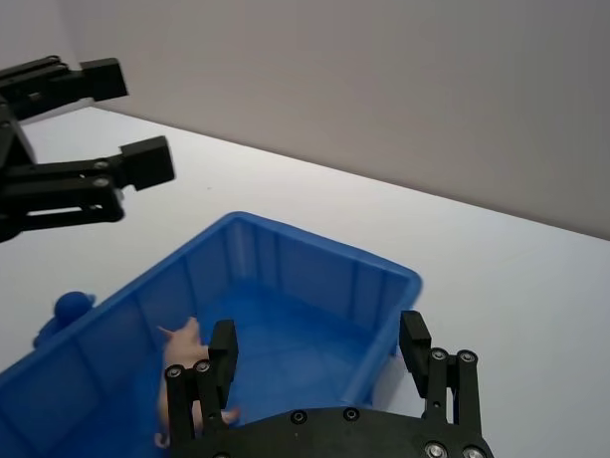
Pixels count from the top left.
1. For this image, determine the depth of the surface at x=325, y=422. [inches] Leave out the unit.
4.3
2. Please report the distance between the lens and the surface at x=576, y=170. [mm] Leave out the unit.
422
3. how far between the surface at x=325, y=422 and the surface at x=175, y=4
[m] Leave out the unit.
0.642
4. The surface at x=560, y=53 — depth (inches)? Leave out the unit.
14.9
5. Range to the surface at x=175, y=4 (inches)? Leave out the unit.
22.8
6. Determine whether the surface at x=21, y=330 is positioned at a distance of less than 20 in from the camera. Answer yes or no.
Yes
